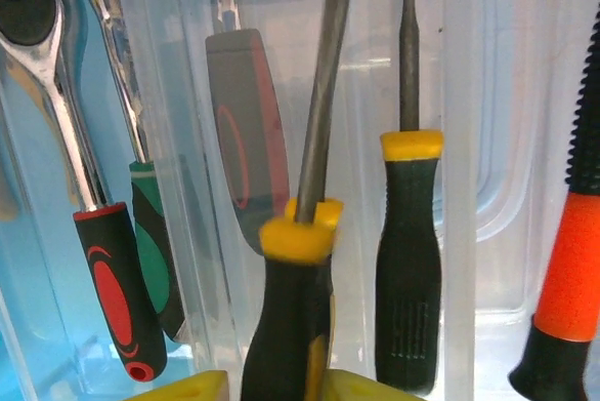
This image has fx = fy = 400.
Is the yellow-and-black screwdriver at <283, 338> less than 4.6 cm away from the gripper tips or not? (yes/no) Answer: Yes
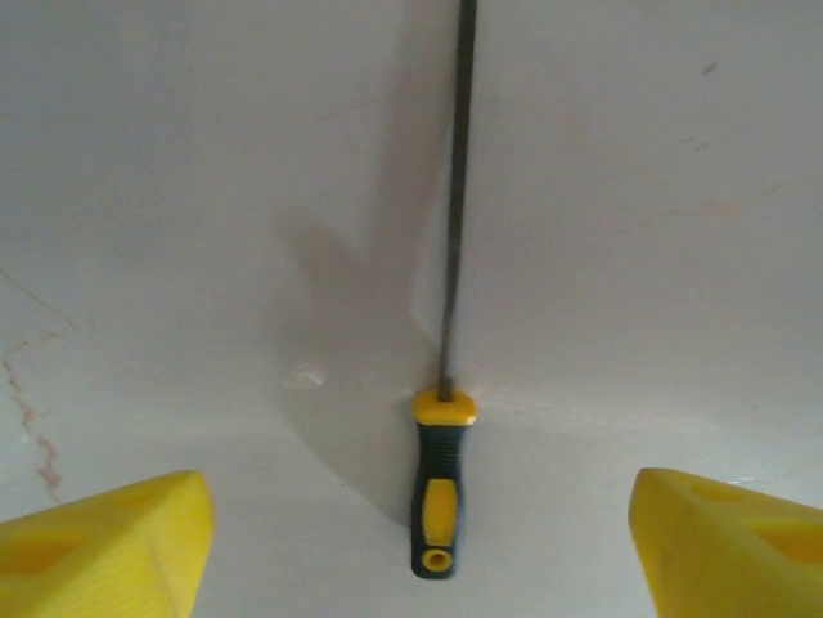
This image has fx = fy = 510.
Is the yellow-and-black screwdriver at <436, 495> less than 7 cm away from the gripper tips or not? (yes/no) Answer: Yes
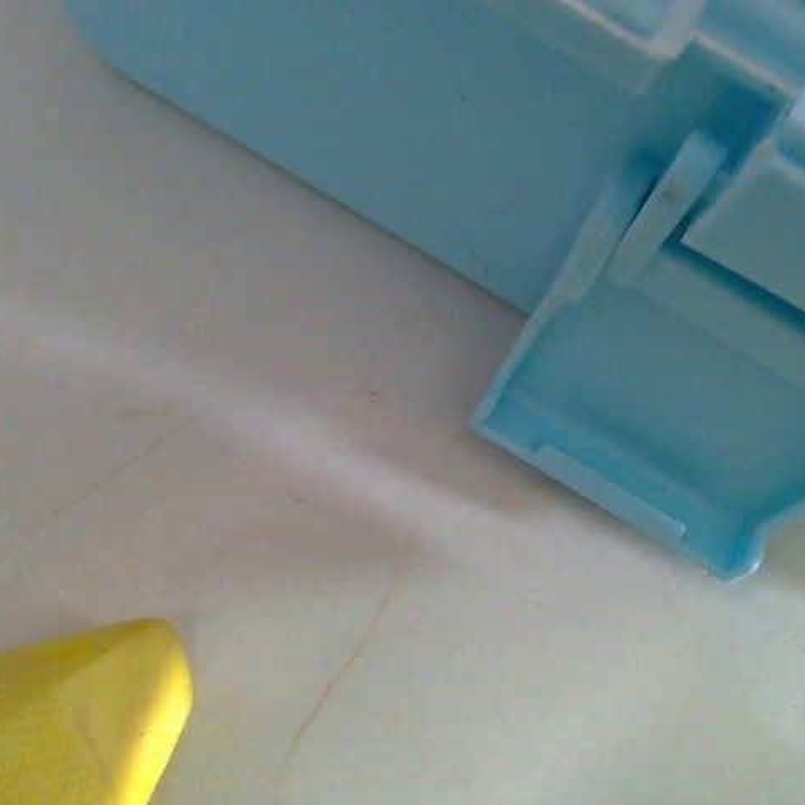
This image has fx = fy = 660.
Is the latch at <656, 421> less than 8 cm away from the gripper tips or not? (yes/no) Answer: Yes
